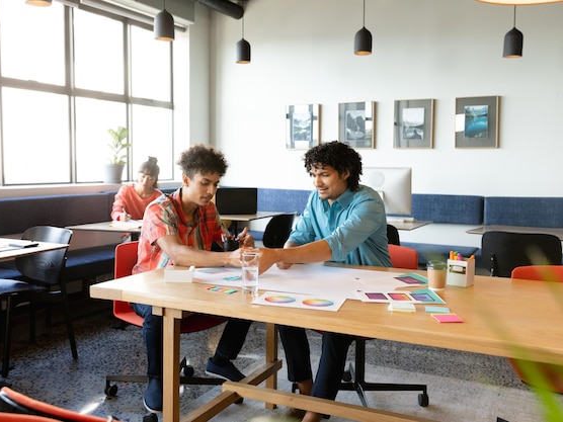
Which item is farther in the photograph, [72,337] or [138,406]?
[72,337]

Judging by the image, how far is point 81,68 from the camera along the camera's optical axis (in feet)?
19.5

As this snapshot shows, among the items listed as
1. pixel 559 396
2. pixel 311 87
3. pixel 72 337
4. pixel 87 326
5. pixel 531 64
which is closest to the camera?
pixel 559 396

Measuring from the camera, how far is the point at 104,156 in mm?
6263

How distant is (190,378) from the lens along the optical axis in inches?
111

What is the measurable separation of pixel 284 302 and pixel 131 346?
7.91 feet

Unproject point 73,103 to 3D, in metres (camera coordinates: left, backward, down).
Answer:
(2.12, -5.84, -1.09)

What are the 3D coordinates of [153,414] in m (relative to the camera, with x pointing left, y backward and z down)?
(0.59, -2.66, 0.94)

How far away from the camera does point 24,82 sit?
17.6ft

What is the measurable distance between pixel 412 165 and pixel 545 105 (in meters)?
1.43

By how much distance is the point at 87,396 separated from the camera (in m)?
3.07

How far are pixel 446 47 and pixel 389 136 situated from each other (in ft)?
3.61

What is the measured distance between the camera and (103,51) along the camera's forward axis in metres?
6.26

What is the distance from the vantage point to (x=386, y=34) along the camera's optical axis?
642 cm

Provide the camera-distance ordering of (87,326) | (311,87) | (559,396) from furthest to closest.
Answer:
(311,87)
(87,326)
(559,396)

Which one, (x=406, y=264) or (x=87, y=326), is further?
(x=87, y=326)

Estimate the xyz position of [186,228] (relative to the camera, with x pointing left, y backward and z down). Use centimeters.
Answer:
(45, -273, 8)

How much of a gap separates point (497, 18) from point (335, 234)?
448 centimetres

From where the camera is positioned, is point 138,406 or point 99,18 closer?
point 138,406

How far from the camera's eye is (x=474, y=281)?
2.22 meters

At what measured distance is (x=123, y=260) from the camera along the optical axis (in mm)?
2818

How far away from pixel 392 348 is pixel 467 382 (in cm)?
68

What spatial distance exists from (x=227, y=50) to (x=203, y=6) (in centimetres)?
62
